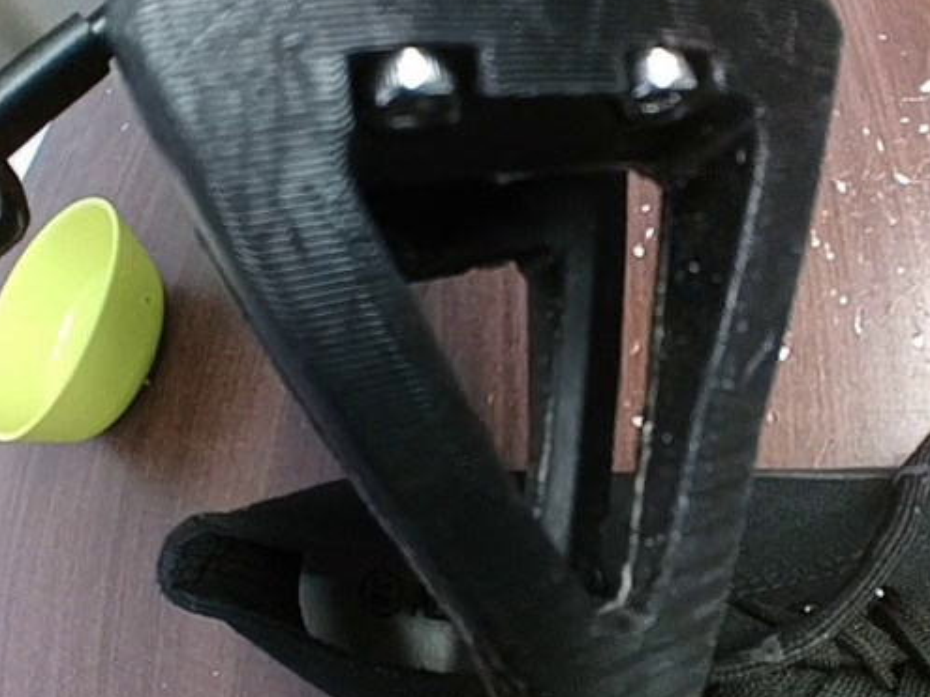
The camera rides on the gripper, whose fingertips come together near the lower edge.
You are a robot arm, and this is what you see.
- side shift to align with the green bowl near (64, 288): left 23.3 centimetres
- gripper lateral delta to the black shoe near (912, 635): right 7.1 centimetres
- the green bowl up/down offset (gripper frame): up 0.8 centimetres
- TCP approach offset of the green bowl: 18.2 centimetres
